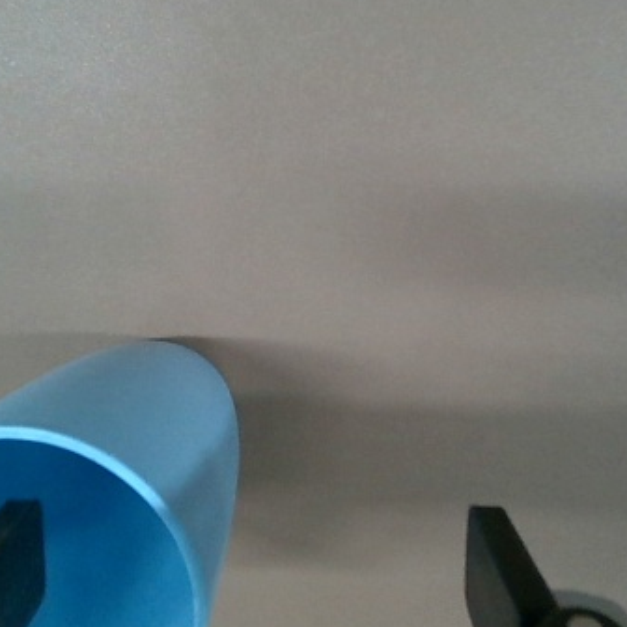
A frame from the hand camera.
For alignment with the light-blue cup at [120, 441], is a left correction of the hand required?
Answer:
Yes.
